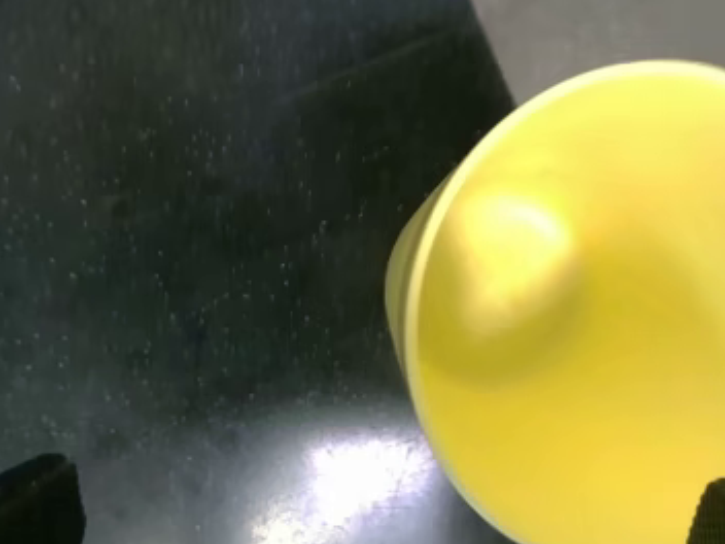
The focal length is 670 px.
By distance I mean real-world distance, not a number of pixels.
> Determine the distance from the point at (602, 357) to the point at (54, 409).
Approx. 14 centimetres
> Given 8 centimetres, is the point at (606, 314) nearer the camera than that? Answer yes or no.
No
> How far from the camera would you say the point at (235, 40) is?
Approx. 18 centimetres
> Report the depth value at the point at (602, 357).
Approx. 17 centimetres
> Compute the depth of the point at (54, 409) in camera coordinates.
Approx. 17 centimetres
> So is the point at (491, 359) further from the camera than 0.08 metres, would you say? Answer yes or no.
Yes
